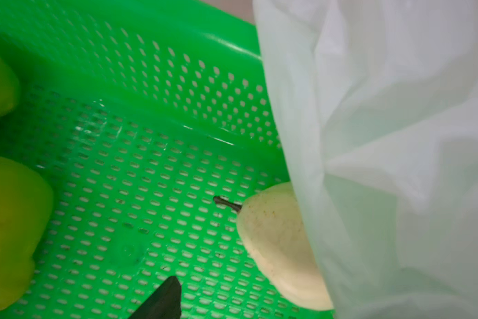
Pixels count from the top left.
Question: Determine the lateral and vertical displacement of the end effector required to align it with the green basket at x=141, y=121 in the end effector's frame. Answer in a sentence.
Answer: The alignment correction needed for the green basket at x=141, y=121 in the gripper's own frame is 4.0 inches left and 1.2 inches up.

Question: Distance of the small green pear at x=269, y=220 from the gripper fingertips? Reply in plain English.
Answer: Distance from the fingertips to the small green pear at x=269, y=220: 1.6 inches.

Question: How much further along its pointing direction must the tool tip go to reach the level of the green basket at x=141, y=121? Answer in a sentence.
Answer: Measured along the approach axis, the fingertips are short of the green basket at x=141, y=121 by 4.1 inches.

